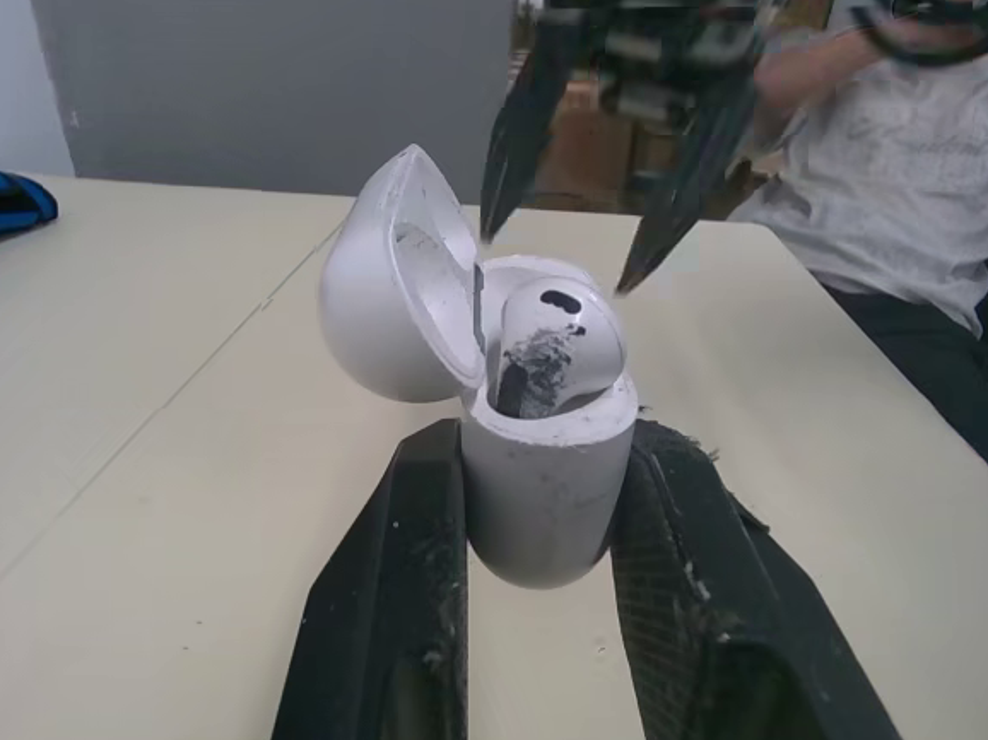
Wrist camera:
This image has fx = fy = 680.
width (the earbud at (x=561, y=339)) (cm) = 1.3
depth reading for the earbud at (x=561, y=339) (cm) = 7.2
